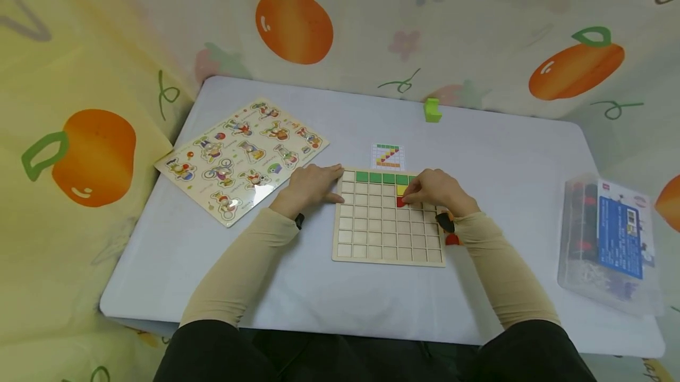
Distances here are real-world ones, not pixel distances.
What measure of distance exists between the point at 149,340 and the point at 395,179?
0.590 meters

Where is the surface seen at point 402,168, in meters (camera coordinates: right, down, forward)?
(0.129, -0.058, 0.591)

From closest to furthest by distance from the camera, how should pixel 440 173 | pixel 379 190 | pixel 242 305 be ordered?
pixel 242 305 < pixel 440 173 < pixel 379 190

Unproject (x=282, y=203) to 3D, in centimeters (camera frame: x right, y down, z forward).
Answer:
(-10.2, 2.2, 41.1)

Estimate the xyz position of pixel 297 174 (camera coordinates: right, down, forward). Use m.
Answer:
(-0.091, -0.035, 0.473)

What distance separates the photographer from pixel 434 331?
1.450ft

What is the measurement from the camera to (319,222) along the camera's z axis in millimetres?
510

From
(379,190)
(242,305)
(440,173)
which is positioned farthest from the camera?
(379,190)

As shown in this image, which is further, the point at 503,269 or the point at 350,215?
the point at 350,215

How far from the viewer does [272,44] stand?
1.834 ft

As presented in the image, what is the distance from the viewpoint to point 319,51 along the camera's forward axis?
0.563 metres

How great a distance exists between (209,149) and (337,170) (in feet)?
0.927

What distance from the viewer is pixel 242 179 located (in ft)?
1.741

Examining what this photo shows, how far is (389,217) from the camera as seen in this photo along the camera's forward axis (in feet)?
1.731

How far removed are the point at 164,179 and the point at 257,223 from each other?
284 millimetres

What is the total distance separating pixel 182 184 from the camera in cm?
51.6

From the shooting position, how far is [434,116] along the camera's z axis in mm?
642

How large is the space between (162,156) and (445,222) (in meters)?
0.593

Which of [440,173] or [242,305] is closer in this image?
[242,305]

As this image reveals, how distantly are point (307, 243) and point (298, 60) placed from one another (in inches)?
18.04

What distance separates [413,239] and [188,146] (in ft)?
1.712

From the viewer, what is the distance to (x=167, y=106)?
0.557 metres
